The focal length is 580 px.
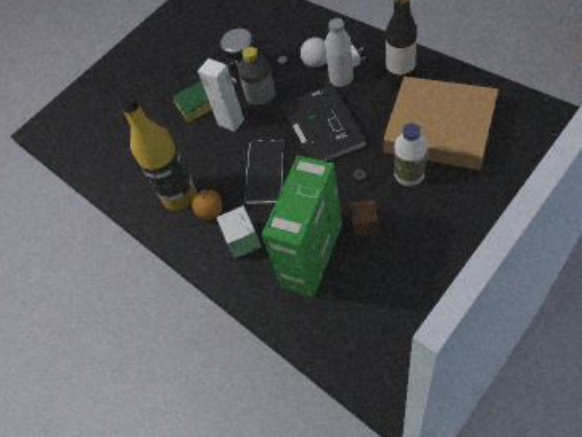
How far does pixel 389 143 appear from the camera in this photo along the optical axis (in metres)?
1.158

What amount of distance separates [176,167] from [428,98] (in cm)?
52.5

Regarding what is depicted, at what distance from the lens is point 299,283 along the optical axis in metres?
1.017

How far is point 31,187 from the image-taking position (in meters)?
2.502

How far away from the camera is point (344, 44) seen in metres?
1.195

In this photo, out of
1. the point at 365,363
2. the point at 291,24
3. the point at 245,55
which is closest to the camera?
the point at 365,363

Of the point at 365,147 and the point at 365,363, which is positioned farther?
the point at 365,147

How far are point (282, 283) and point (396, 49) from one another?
52.6 centimetres

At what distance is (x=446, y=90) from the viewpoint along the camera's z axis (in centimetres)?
119.2

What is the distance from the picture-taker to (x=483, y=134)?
3.700ft

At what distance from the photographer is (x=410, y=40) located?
3.803 feet

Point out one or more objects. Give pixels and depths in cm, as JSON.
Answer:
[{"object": "sponge", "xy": [193, 102], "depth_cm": 128.8}, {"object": "box", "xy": [304, 225], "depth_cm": 89.6}, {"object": "cube", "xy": [364, 217], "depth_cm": 106.9}]

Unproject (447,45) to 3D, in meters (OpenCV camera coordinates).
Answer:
(0.681, -0.759, 2.574)

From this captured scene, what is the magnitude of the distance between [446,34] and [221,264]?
1934 millimetres

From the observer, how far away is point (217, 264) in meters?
1.112

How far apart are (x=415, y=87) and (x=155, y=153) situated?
55.3cm

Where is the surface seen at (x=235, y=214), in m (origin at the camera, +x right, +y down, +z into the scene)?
(-0.105, -0.008, 1.088)

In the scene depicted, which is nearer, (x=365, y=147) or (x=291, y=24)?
(x=365, y=147)
